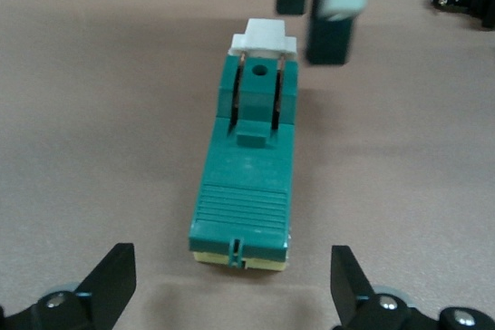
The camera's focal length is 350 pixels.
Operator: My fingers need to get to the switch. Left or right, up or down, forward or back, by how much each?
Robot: 0.6 centimeters to the right; 4.9 centimeters up; 1.4 centimeters forward
